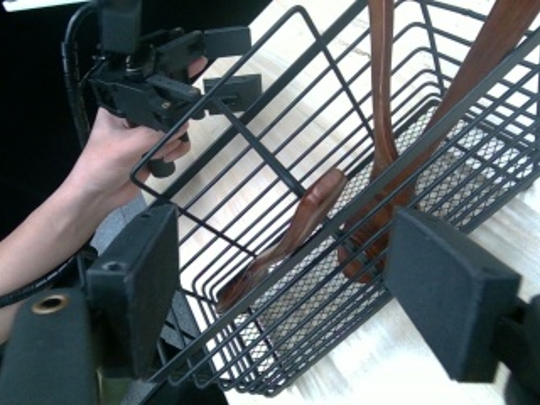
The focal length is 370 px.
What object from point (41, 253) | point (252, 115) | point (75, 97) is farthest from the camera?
point (41, 253)

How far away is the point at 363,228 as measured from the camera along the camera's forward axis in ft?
0.673

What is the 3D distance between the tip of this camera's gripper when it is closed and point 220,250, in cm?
21.8

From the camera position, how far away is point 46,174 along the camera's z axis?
1.097 m

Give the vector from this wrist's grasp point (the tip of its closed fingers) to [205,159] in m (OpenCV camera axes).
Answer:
(-0.034, -0.028, 0.069)

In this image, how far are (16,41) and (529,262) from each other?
41.05 inches

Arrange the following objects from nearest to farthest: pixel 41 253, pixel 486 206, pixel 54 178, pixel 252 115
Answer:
pixel 252 115
pixel 486 206
pixel 41 253
pixel 54 178

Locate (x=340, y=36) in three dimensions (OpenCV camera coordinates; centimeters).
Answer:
(6.7, -16.0, 35.6)

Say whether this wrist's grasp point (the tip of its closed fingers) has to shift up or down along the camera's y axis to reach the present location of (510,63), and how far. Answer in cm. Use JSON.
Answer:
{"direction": "up", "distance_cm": 5.2}

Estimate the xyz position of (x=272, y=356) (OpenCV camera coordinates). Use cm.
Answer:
(0.1, 10.0, 23.8)

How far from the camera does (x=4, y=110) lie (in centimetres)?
90.7

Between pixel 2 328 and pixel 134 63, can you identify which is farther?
pixel 2 328

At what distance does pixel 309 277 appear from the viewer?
26.7 cm

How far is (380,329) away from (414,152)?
0.464ft

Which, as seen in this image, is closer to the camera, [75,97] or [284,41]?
[75,97]

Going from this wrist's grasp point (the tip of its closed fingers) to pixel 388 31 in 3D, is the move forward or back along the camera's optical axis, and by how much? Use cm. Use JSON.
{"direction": "forward", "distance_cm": 5.3}

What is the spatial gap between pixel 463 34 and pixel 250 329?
274mm

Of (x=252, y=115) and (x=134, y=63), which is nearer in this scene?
(x=252, y=115)

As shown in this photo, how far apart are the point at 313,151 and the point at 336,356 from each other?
162 mm

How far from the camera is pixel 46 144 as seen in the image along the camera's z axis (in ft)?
3.379

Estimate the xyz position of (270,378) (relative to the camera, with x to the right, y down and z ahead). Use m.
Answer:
(0.000, 0.108, 0.225)

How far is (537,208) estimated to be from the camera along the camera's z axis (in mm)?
216

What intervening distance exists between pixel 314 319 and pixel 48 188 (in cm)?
116.2

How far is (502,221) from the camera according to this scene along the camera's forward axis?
0.222 metres

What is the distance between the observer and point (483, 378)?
0.071 metres

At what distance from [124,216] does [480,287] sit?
61.36 inches

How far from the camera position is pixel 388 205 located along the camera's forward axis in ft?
0.619
